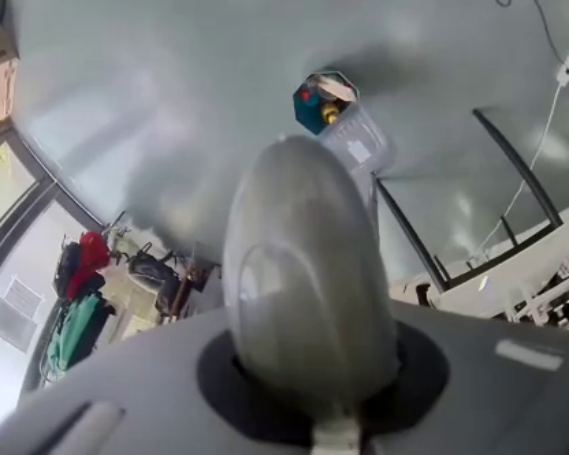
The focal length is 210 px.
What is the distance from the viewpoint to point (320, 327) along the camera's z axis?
0.068m

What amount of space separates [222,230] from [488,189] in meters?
1.981

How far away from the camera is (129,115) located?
907mm

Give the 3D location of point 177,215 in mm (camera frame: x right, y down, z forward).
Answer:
(-828, -74, 1528)

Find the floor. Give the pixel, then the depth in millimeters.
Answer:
[166, 45], 628 millimeters

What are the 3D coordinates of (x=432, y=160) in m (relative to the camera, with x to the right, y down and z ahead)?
(0.816, -0.345, 0.923)

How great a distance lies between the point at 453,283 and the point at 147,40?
1612 mm

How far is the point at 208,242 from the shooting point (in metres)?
1.759

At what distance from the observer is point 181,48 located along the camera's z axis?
64.0 cm

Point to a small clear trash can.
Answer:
(341, 120)

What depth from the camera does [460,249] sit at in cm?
155.5

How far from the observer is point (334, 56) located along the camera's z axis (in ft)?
2.041

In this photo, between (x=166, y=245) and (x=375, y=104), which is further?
(x=166, y=245)

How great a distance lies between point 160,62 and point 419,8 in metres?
1.124

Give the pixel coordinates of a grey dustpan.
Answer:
(304,265)

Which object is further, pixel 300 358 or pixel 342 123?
pixel 342 123

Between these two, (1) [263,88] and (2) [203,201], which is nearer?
(1) [263,88]

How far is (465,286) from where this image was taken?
0.556 m

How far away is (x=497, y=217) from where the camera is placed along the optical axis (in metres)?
1.211

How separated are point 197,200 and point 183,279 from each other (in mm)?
832
